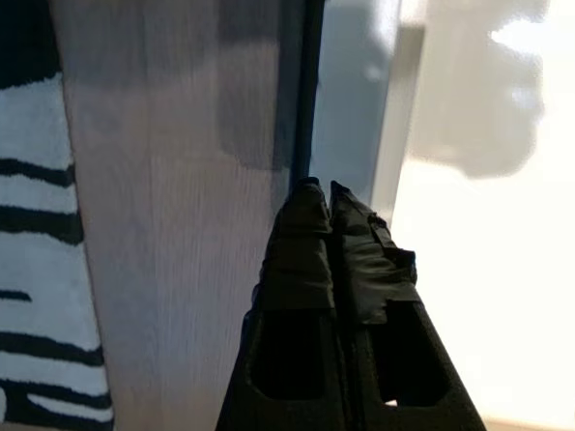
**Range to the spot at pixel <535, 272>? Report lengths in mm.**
312 millimetres.

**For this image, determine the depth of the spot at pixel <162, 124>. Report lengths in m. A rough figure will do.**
0.61 metres.

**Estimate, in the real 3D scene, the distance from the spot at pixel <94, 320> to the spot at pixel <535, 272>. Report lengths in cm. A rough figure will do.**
56 centimetres.

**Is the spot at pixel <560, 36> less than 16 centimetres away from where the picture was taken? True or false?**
False.

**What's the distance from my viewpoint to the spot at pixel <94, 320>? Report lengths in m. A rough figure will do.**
0.73 metres.

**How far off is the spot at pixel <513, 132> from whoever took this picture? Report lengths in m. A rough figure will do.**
0.28 metres.

